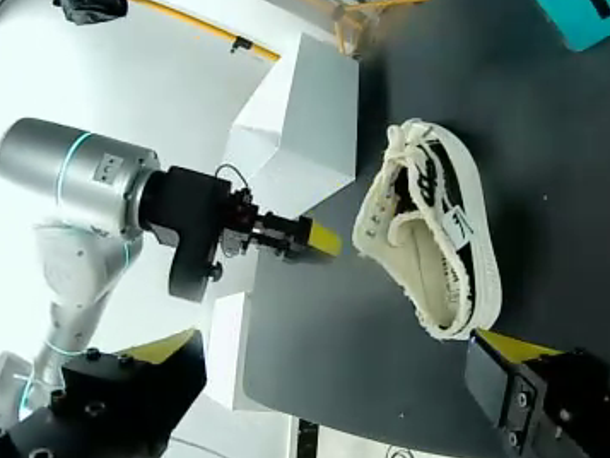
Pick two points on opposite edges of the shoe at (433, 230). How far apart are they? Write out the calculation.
Physical size ≈ 12.7 cm
Endpoints: (355, 246), (486, 220)
Size in the image = √((486 - 355)² + (246 - 220)²) = 134 px
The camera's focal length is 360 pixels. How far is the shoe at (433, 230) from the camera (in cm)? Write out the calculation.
Depth = focal length × physical size / size in the image = 360 × 12.7 / 134 = 34.1 cm
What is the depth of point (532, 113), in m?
0.33
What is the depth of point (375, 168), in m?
0.55
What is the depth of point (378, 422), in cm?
37.7
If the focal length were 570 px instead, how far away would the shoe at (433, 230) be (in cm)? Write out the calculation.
Depth = focal length × physical size / size in the image = 570 × 12.7 / 134 = 54.0 cm
